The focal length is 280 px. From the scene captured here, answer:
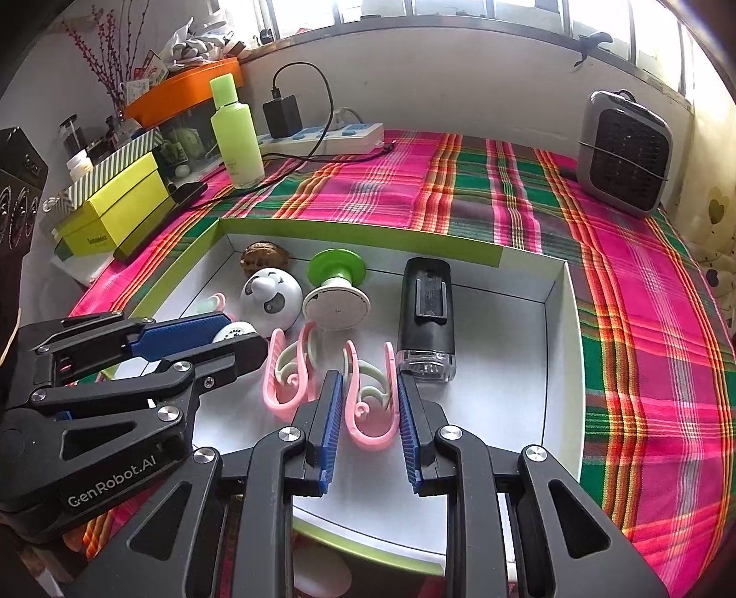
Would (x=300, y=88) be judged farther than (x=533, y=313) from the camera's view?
Yes

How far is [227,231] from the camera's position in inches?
7.89

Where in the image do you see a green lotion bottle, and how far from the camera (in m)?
[234, 134], 0.260 m

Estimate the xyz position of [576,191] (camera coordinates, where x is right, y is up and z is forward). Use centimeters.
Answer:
(24.0, 13.4, 23.7)

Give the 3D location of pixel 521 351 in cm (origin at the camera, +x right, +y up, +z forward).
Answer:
(8.1, -2.2, 13.0)

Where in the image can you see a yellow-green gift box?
[120,212]

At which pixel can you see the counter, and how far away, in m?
(506, 193), 0.234 m

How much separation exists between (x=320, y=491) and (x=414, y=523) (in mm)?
53

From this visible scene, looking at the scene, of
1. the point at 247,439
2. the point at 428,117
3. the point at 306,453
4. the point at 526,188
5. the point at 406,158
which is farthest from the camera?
the point at 428,117

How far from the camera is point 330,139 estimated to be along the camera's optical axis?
324 millimetres

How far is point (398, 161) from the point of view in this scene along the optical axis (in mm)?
301

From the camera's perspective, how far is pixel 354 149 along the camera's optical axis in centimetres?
32.7

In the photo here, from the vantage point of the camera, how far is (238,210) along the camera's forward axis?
0.270 meters

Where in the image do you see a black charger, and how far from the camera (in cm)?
[282, 115], 33.5 cm

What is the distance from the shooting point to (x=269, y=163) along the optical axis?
1.182ft

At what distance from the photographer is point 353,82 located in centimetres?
40.8

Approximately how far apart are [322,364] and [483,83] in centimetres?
50.5

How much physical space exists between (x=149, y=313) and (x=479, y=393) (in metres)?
0.202

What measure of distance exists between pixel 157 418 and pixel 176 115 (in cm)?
56.7

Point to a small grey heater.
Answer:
[625,152]

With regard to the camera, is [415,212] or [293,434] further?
[415,212]

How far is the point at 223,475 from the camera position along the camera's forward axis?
0.061 metres
